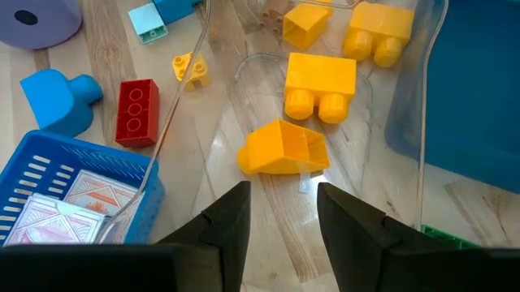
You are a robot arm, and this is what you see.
(1) Which side edge of the image is the small blue basket at column 51, row 156 not close to, right or left?
Solution: right
(2) If the small blue basket at column 51, row 156 were slid sideways to the farther side edge of the photo, which edge would it reach, right or left?
Solution: right
